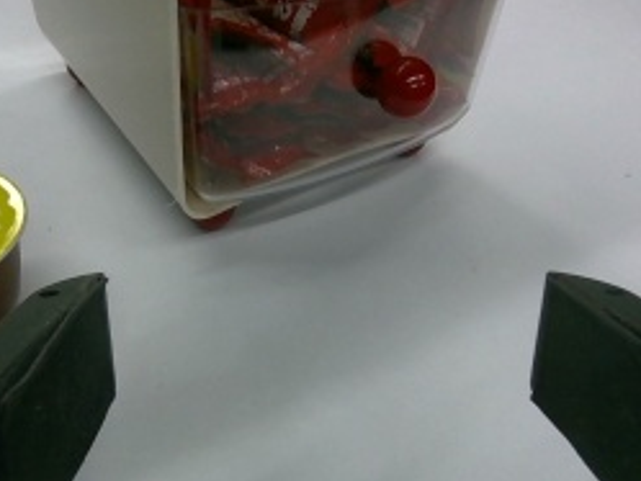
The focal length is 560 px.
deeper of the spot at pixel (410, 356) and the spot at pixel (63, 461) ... the spot at pixel (410, 356)
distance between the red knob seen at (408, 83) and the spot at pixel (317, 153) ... 3.6 cm
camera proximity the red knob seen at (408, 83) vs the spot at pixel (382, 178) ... the red knob seen at (408, 83)
